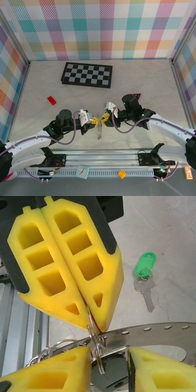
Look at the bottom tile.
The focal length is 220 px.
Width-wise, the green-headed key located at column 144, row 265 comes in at 2.3 cm.
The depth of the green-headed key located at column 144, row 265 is 30.9 cm.
